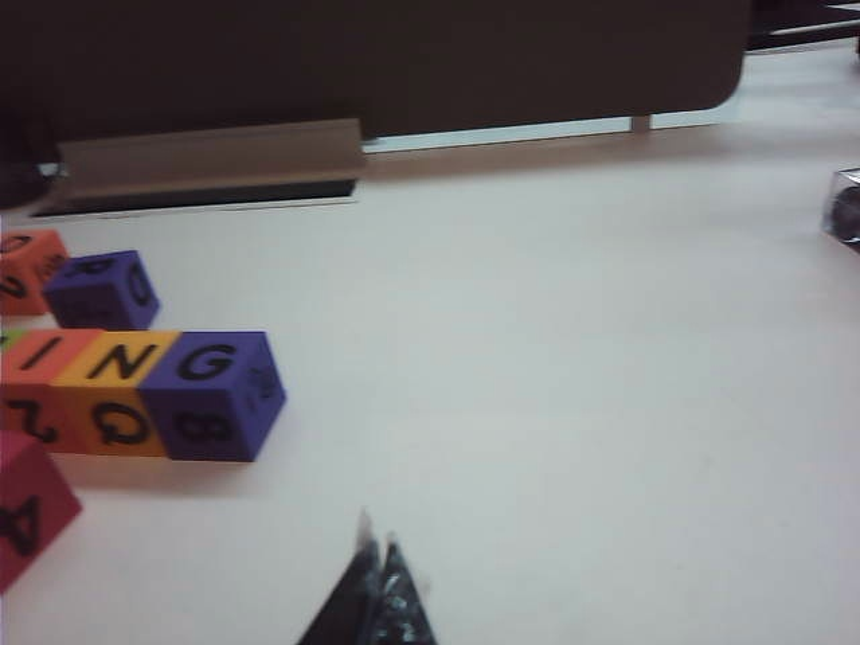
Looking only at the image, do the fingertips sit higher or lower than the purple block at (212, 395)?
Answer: lower
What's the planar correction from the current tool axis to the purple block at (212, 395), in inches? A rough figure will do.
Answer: 4 left / 4 down
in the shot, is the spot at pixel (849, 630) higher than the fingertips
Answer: no
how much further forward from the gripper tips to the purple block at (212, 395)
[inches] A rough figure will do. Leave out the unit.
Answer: 7
